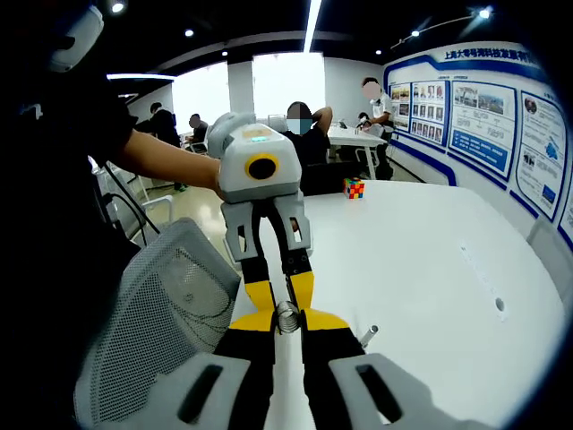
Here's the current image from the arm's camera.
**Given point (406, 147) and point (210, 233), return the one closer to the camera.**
point (210, 233)

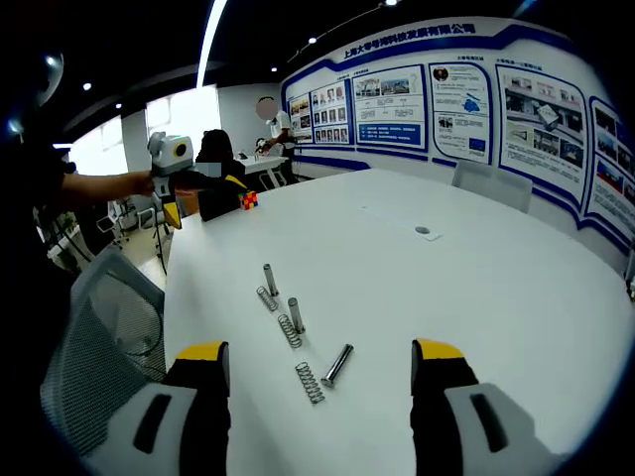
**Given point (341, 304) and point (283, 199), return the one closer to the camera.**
point (341, 304)

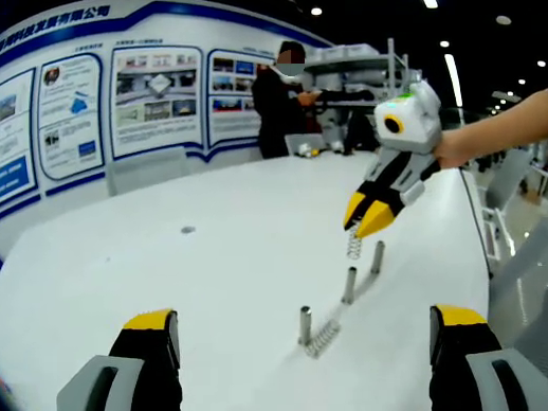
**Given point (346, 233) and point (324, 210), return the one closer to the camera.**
point (346, 233)

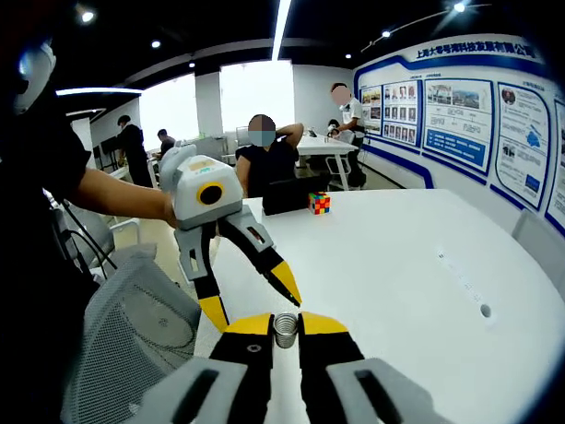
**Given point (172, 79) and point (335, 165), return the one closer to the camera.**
point (335, 165)

